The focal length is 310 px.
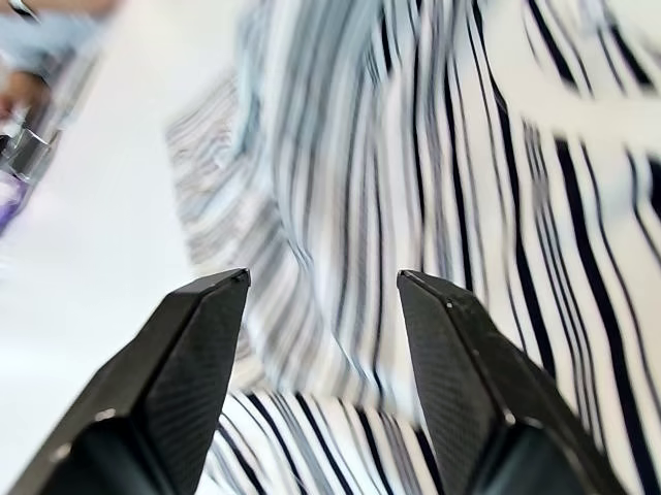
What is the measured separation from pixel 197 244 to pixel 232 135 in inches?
3.69

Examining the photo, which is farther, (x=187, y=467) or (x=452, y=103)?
(x=452, y=103)

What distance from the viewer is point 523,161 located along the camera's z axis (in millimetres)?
135

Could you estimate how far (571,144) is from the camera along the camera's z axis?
0.127 metres

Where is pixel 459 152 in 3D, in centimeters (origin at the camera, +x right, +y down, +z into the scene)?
(6.0, -5.4, 15.1)

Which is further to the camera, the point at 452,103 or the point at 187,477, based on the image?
the point at 452,103

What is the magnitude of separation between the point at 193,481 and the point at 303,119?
0.601 ft

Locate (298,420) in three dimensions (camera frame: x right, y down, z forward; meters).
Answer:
(-0.016, 0.072, 0.145)

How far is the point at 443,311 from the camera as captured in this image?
0.068m

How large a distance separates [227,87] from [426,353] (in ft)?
0.985

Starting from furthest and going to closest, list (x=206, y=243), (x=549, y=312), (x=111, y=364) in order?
(x=206, y=243) → (x=549, y=312) → (x=111, y=364)

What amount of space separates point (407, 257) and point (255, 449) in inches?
4.60

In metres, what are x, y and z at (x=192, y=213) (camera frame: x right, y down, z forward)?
(-0.110, -0.039, 0.243)

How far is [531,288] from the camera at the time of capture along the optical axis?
0.401 feet

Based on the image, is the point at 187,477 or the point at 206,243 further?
the point at 206,243

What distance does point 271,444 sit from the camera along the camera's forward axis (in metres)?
0.147

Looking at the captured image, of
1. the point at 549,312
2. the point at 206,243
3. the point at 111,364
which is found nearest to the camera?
the point at 111,364

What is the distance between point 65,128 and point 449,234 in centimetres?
70.5

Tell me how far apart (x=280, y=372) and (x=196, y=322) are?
101 mm

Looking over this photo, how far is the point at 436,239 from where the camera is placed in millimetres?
144

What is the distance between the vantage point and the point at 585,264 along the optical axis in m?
0.116

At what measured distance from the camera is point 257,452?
0.487 feet

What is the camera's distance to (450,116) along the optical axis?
160 mm
